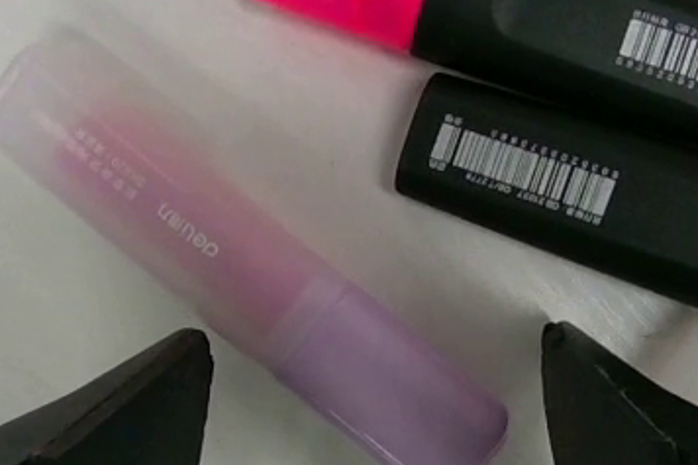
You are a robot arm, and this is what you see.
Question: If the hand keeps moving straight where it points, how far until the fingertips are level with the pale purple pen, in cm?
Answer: 1.3

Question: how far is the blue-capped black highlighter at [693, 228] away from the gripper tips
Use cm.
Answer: 6.1

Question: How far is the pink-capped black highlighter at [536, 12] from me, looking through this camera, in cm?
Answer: 13.1

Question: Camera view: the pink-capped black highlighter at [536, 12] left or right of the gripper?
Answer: right

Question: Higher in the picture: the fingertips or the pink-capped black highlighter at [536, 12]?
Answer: the pink-capped black highlighter at [536, 12]

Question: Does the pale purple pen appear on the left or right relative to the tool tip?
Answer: left

